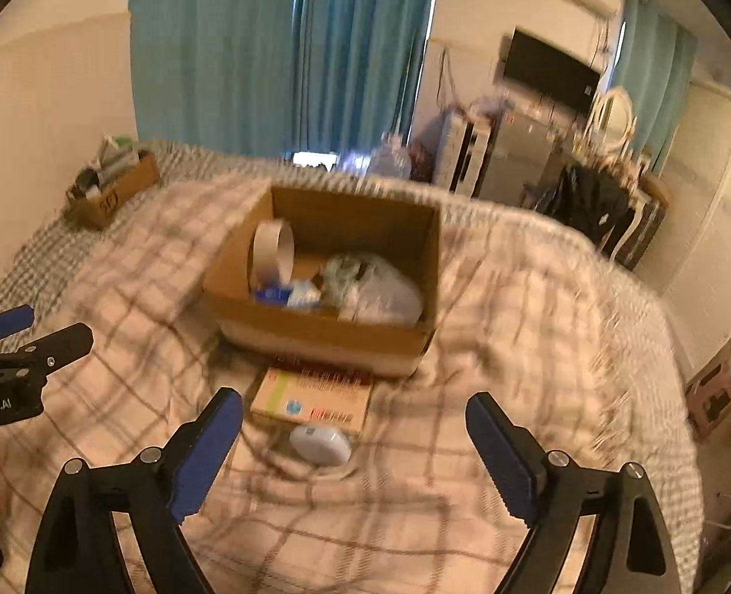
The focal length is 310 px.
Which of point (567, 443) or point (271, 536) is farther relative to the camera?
point (567, 443)

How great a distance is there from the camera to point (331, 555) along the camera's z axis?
0.154m

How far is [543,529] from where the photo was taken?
45mm

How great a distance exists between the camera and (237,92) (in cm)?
131.2

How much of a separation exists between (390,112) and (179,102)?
164.2cm

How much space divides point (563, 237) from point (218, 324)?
65.1 cm

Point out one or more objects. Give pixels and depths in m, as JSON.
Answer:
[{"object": "flat printed carton", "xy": [314, 397], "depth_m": 0.282}, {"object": "tape roll", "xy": [275, 252], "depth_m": 0.346}, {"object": "open cardboard box", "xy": [306, 330], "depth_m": 0.272}]

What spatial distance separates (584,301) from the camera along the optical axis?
41.9cm

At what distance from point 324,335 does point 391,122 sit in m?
2.355

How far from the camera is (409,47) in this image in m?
1.679

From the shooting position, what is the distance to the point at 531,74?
1.586 m

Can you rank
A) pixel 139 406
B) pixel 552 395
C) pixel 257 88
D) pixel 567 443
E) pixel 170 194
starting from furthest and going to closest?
pixel 257 88 > pixel 170 194 > pixel 552 395 > pixel 567 443 > pixel 139 406

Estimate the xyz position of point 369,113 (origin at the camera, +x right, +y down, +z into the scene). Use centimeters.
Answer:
(4.0, -144.0, 210.6)

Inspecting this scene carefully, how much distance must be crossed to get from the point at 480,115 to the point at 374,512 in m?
2.231

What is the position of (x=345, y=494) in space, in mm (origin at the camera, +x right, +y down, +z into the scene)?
(-16, 162, 214)

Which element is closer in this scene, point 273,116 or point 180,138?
point 180,138

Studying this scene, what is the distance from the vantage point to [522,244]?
0.449 metres

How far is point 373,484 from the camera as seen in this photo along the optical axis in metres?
0.221
